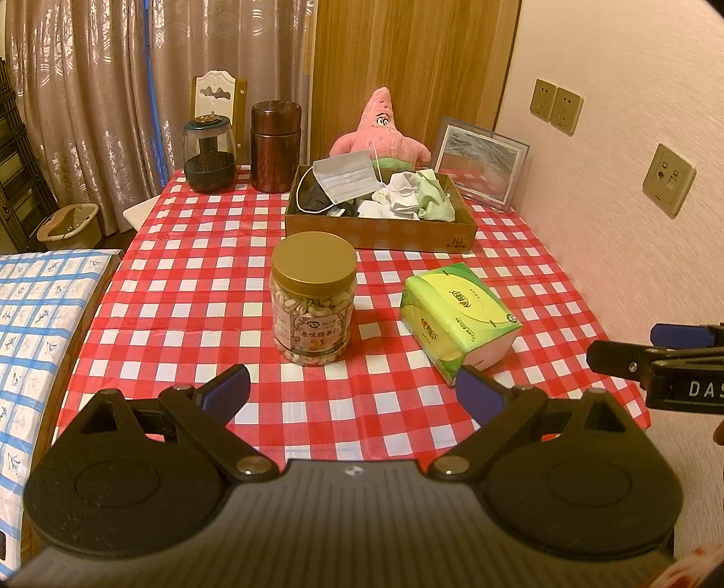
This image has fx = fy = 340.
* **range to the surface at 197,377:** 372 millimeters
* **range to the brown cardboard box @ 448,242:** 584 millimeters
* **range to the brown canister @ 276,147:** 651 millimeters
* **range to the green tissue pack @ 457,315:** 372 millimeters
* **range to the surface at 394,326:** 464 millimeters
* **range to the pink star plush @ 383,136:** 679 millimeters
